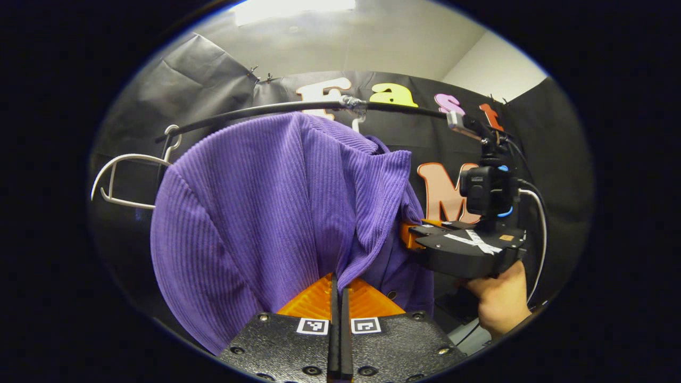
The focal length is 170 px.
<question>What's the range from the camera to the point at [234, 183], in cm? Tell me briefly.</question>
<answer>The depth of the point at [234, 183] is 10.7 centimetres.</answer>
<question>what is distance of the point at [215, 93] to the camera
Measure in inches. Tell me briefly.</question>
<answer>The distance between the lens and the point at [215, 93] is 15.9 inches.</answer>
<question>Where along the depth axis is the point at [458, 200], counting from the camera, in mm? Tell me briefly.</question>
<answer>The distance from the camera to the point at [458, 200] is 535 millimetres.</answer>
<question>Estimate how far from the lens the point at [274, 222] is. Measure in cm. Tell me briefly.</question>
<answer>The distance between the lens and the point at [274, 222] is 11.4 centimetres.</answer>
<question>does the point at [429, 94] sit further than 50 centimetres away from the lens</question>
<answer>yep</answer>
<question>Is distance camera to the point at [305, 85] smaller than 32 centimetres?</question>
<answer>nope</answer>
